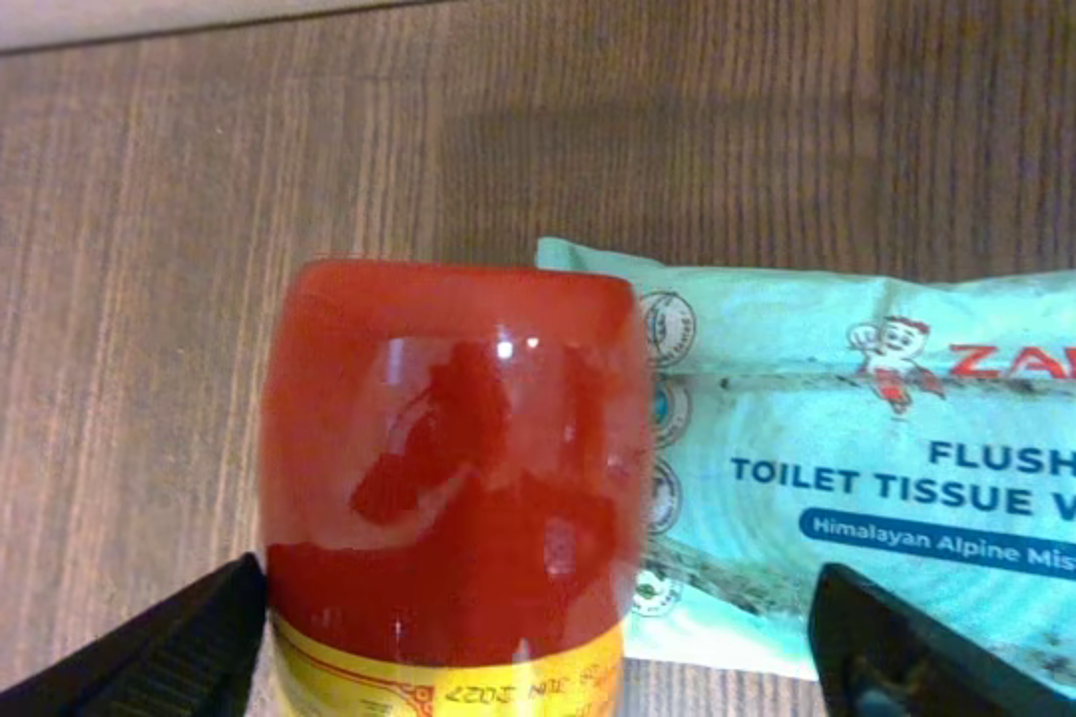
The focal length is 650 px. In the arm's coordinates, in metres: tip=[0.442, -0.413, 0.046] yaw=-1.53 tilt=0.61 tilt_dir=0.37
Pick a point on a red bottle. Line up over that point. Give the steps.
Red bottle: pixel (457, 425)
Spot straight below the gripper: (536, 593)
Gap right in the picture ≈ -0.005 m
Gap up in the picture ≈ 0.024 m
Picture right, in the arm's axes = (cos(yaw), sin(yaw)) = (cos(-1.53), sin(-1.53)) = (0.041, -0.999)
Picture up, in the arm's axes = (-sin(yaw), cos(yaw)) = (0.999, 0.041)
Move = gap right × picture right + gap up × picture up = -0.005 × (0.041, -0.999) + 0.024 × (0.999, 0.041) = (0.024, 0.006) m
Goal = tip + move = (0.442, -0.413) + (0.024, 0.006) = (0.466, -0.407) m
Length of the move = √(0.024² + 0.006²) = 0.025 m
Lined up already (within 0.02 m)? 0.025 ≥ 0.02, so no
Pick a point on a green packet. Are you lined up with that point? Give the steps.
Green packet: pixel (917, 431)
Spot straight below the gripper: (536, 593)
Gap right in the picture ≈ 0.064 m
Gap up in the picture ≈ 0.024 m
Picture right, in the arm's axes = (cos(yaw), sin(yaw)) = (cos(-1.53), sin(-1.53)) = (0.041, -0.999)
Picture up, in the arm's axes = (-sin(yaw), cos(yaw)) = (0.999, 0.041)
Move = gap right × picture right + gap up × picture up = 0.064 × (0.041, -0.999) + 0.024 × (0.999, 0.041) = (0.027, -0.063) m
Goal = tip + move = (0.442, -0.413) + (0.027, -0.063) = (0.469, -0.476) m
Length of the move = √(0.027² + (-0.063)²) = 0.069 m
Lined up (within 0.02 m)? 0.069 ≥ 0.02, so no
